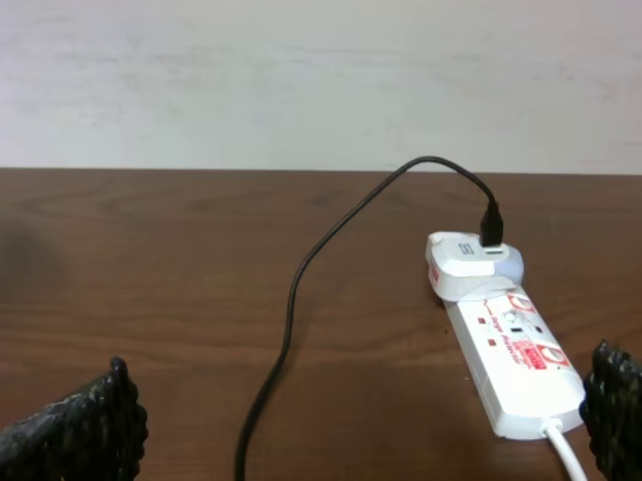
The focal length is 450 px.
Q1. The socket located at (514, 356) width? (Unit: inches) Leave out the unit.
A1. 2.6

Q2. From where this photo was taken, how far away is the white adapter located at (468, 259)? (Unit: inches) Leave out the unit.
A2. 13.4

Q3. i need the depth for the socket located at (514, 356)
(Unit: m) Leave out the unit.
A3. 0.296

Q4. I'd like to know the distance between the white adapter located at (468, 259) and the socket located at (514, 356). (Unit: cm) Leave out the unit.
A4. 7.8

